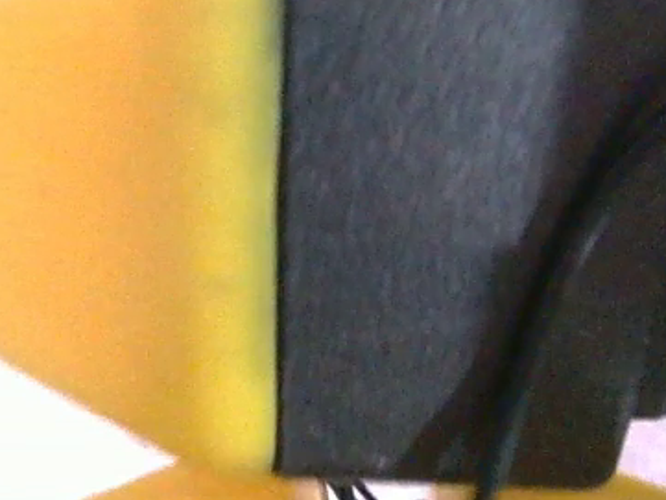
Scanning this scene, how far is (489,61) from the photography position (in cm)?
3.8

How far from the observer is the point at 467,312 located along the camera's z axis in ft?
0.151

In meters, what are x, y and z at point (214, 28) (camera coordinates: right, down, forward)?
(-0.005, -0.010, 0.033)

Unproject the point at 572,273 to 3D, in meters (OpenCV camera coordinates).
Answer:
(0.016, 0.002, 0.047)

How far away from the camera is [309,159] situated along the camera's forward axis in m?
0.037

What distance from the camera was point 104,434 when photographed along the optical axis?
26.2 cm

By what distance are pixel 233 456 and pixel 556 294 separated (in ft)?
0.075

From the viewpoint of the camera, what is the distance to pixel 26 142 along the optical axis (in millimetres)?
39

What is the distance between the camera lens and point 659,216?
0.049m

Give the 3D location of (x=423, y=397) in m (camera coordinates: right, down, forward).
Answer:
(0.006, 0.010, 0.049)

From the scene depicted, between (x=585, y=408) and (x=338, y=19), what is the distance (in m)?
0.037

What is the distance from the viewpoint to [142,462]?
0.859 ft

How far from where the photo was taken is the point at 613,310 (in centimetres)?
5.1

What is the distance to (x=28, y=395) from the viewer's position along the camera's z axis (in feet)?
0.853

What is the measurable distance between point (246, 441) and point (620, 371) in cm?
2.9
